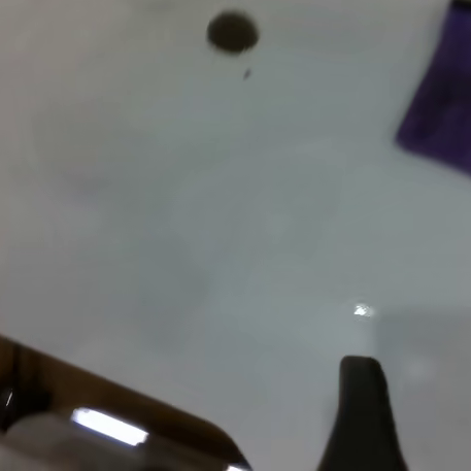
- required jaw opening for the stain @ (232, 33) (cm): 4
